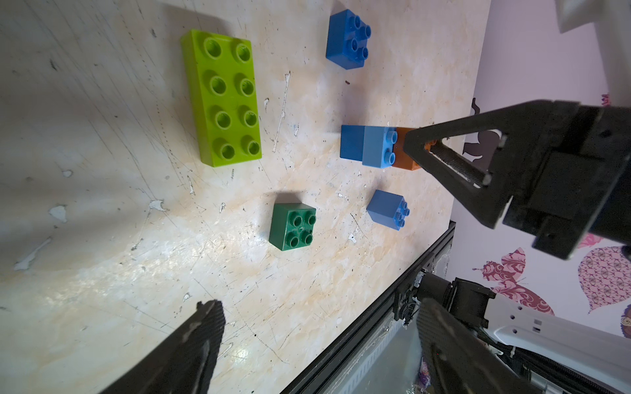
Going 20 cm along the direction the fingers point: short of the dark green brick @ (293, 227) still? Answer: no
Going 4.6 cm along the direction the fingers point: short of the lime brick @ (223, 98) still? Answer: yes
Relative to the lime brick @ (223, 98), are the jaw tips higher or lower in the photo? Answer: In the photo, the jaw tips appear lower than the lime brick @ (223, 98).
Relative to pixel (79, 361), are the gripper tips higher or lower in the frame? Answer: The gripper tips are higher in the frame.
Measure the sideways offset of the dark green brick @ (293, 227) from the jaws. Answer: 20 mm to the left, approximately.
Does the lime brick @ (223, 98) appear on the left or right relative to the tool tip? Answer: The answer is left.
